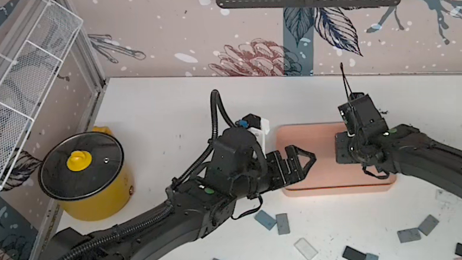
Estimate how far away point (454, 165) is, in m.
0.60
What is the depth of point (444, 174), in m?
0.60
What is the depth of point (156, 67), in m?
1.25
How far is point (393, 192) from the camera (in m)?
0.99
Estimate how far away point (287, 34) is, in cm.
117.1
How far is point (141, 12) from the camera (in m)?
1.11
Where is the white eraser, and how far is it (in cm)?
(309, 252), 90.1 cm
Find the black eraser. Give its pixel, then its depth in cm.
(350, 254), 90.1 cm
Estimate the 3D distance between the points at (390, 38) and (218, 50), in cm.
48.2
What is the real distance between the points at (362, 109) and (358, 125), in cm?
3.1
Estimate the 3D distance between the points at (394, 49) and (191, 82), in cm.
59.4
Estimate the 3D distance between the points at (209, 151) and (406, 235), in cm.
49.5
